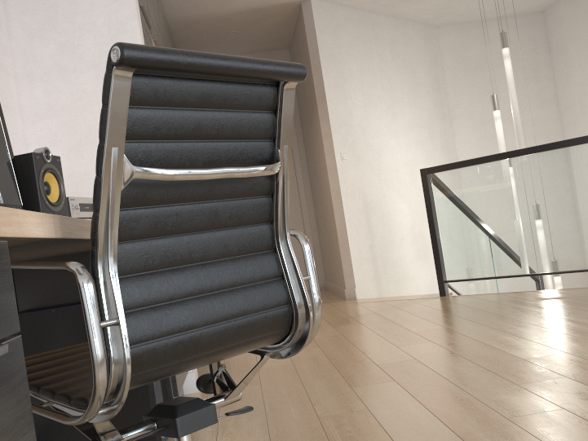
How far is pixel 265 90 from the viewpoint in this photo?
143 centimetres

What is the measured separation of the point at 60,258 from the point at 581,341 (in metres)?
2.21

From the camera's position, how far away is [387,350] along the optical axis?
12.0ft

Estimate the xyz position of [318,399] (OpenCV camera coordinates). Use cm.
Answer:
(10, 70, 283)

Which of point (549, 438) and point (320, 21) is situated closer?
point (549, 438)

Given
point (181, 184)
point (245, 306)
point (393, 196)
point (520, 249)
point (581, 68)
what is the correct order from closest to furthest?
point (181, 184)
point (245, 306)
point (520, 249)
point (393, 196)
point (581, 68)

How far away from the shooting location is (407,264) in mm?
7078

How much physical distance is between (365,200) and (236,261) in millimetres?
5319

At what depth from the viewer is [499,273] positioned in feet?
17.6

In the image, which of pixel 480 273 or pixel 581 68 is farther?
pixel 581 68

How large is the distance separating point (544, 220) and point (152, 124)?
14.3 ft

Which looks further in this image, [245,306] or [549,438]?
[549,438]

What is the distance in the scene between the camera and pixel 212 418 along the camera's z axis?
145 centimetres

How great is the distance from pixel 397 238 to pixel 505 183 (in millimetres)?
1869

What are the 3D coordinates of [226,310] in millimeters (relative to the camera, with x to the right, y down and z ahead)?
(-130, 173, 1378)

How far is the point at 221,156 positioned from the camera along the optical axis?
1.37m

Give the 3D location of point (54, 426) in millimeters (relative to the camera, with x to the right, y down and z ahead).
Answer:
(-819, 705, 2433)

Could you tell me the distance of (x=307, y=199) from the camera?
26.2 ft

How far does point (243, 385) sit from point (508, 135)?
23.6 feet

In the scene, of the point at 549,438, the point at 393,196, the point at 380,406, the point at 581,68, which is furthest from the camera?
the point at 581,68

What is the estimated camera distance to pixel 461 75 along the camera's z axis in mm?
8174

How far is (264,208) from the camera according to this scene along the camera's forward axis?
58.8 inches

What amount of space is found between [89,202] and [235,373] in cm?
126
